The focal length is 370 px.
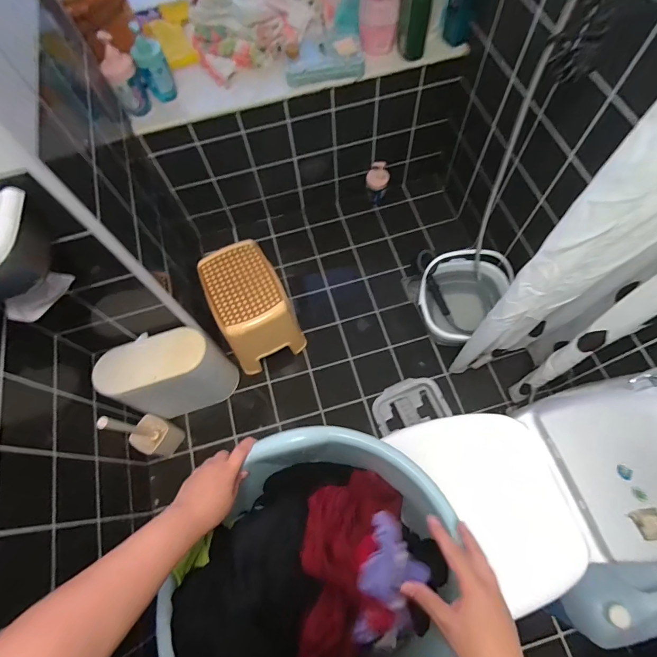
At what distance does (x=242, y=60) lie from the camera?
115.8 centimetres

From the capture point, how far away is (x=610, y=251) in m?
0.59

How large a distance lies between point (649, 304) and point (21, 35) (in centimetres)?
116.3

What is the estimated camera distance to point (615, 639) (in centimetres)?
73.6

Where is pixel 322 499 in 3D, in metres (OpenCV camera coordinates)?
(-0.009, 0.262, 0.571)

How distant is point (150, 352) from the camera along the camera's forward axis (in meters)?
1.05

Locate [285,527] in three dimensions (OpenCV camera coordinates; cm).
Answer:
(-6.2, 28.8, 53.9)

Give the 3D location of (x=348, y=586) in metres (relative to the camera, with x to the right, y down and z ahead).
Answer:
(0.027, 0.343, 0.496)

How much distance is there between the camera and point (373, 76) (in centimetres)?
111.5

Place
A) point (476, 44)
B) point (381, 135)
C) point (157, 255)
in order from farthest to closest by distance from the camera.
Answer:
point (381, 135) > point (476, 44) > point (157, 255)

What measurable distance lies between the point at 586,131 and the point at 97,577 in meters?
1.15

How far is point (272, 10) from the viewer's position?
3.706 feet

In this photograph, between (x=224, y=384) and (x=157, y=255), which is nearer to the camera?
(x=157, y=255)

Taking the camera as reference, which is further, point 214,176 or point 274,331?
point 214,176

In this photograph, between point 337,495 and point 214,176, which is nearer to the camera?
point 337,495

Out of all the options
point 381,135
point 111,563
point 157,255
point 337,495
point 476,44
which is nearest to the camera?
point 111,563

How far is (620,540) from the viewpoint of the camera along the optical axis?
62.5 centimetres

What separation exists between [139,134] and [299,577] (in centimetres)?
119.9

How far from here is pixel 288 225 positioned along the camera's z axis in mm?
1591

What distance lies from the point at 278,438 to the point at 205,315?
2.621 ft

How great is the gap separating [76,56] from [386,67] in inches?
32.28

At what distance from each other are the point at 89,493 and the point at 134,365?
0.33 metres

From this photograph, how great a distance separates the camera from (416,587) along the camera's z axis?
434 mm
